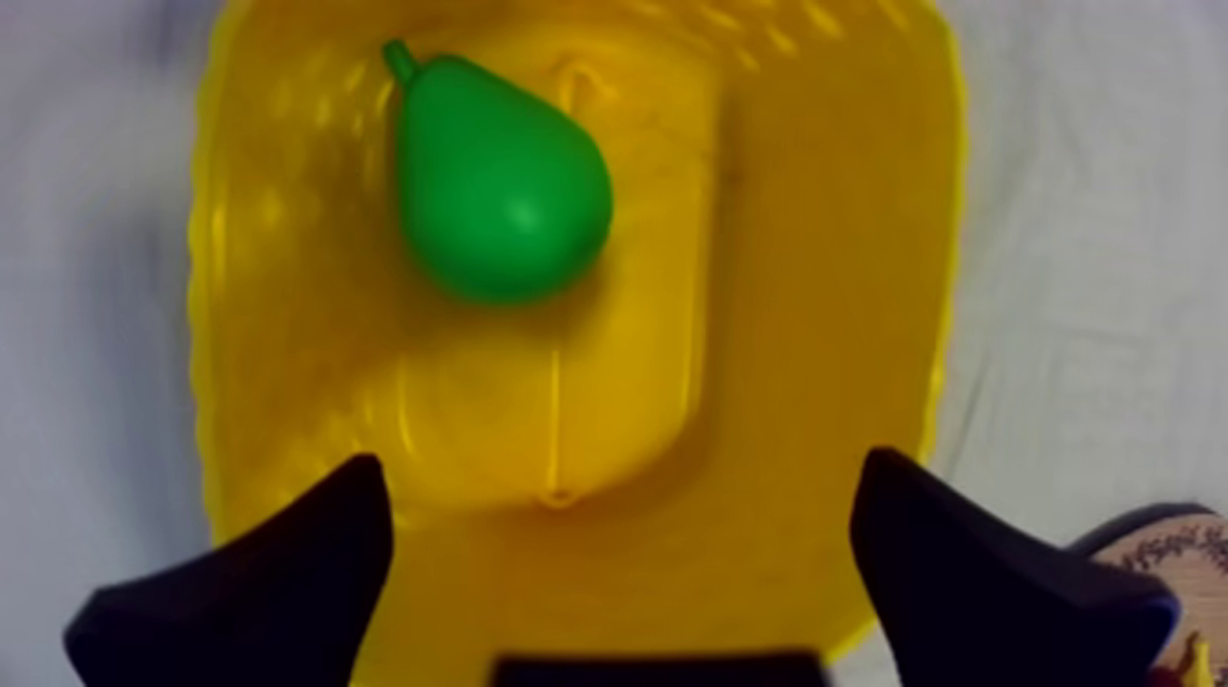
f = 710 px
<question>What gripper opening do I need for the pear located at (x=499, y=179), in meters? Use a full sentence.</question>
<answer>The breadth of the pear located at (x=499, y=179) is about 0.062 meters.</answer>
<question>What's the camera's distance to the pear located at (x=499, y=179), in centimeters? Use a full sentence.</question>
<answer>Measured from the camera, the pear located at (x=499, y=179) is 18.7 centimeters away.</answer>
